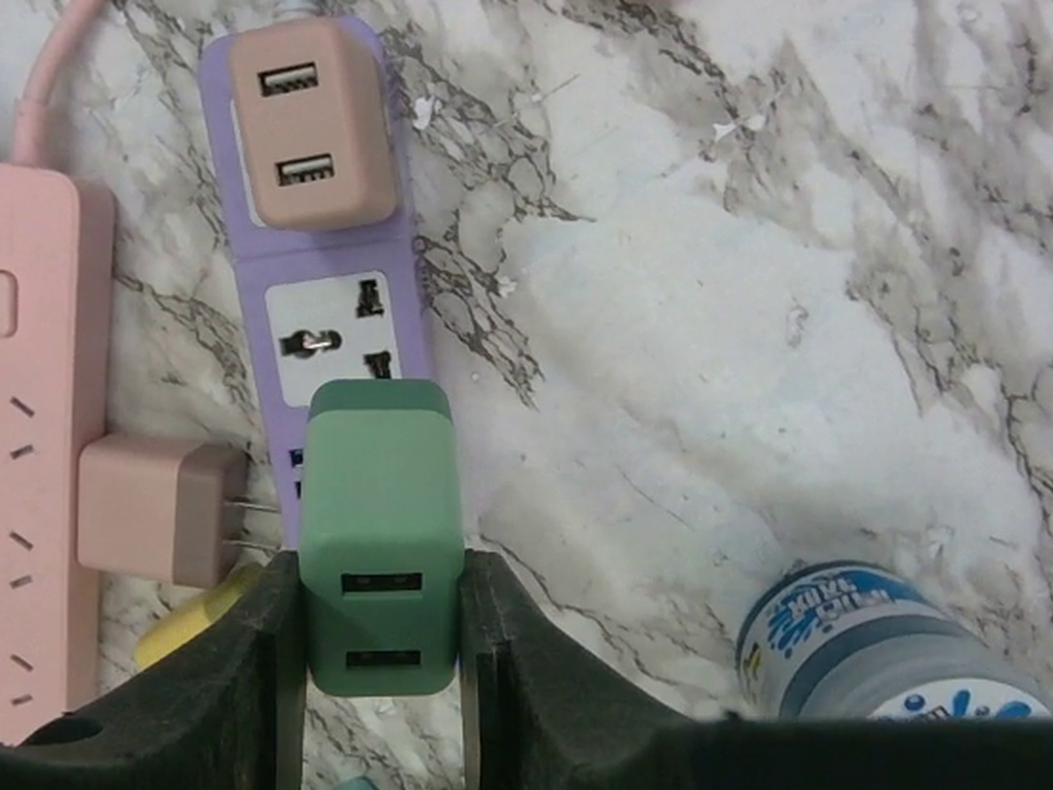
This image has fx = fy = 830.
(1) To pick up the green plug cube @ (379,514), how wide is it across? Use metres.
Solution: 0.025 metres
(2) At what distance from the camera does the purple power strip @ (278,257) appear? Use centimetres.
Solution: 22.3 centimetres
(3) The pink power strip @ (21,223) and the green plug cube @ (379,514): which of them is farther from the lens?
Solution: the pink power strip
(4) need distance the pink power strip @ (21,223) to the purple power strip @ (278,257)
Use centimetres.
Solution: 7.2 centimetres
